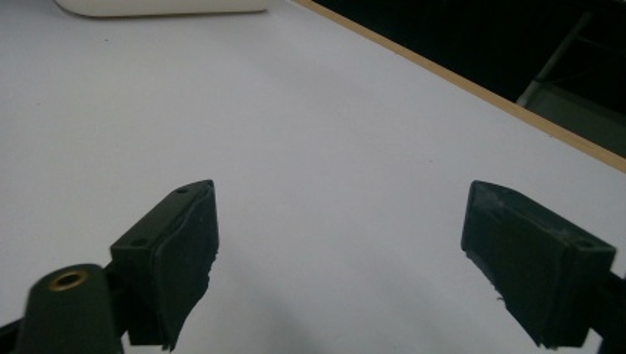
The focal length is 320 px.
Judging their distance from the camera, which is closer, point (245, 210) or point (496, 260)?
point (496, 260)

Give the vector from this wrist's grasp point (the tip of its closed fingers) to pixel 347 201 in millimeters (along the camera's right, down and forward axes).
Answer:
(13, 8, 85)

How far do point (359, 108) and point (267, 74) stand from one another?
0.298ft

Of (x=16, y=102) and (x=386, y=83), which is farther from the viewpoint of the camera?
(x=386, y=83)

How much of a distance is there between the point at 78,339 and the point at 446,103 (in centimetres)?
34.7

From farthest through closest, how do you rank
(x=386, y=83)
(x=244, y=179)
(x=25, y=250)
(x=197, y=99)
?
(x=386, y=83), (x=197, y=99), (x=244, y=179), (x=25, y=250)

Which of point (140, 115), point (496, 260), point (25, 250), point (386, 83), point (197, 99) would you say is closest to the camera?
point (496, 260)

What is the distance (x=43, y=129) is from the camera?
0.190 metres

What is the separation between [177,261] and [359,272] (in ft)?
0.357

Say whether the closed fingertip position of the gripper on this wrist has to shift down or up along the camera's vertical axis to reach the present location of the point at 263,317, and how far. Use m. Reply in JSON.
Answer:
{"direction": "down", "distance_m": 0.053}

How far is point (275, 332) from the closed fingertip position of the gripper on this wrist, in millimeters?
66

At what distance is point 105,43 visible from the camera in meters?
0.280

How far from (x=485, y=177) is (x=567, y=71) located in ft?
4.750

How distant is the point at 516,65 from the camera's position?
1.379 meters

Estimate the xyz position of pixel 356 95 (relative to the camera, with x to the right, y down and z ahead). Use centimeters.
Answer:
(4.2, -7.7, 30.3)

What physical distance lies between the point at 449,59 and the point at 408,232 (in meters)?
1.543

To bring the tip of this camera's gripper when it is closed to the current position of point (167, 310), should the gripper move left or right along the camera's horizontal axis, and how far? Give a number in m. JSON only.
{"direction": "left", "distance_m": 0.039}

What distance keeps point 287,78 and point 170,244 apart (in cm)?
25.4

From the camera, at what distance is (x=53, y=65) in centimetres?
24.0

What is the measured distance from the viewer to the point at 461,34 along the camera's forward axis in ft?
4.649

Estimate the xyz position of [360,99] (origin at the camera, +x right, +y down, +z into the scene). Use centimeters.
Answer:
(4.5, -7.2, 29.8)

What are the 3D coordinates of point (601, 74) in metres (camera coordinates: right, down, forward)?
(1.126, -0.399, 1.243)

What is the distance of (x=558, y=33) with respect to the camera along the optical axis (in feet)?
4.083

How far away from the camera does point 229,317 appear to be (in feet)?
0.435

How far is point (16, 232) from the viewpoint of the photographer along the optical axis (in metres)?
0.141

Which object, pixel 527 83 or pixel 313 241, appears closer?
pixel 313 241

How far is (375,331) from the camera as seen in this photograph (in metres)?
0.141
